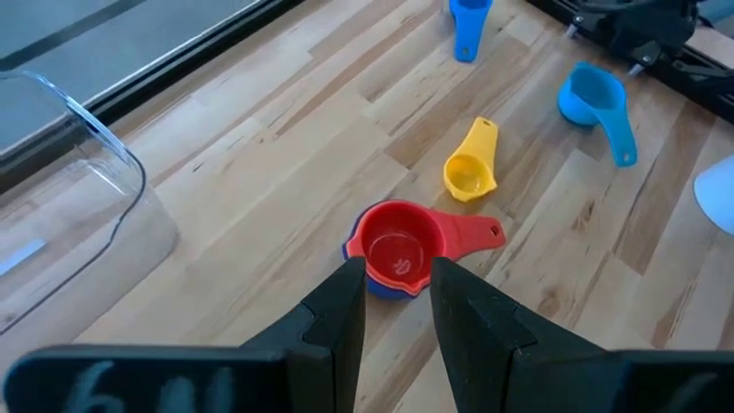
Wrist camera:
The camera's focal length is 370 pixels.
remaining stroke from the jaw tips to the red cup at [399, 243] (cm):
18.9
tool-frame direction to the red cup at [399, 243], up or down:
down
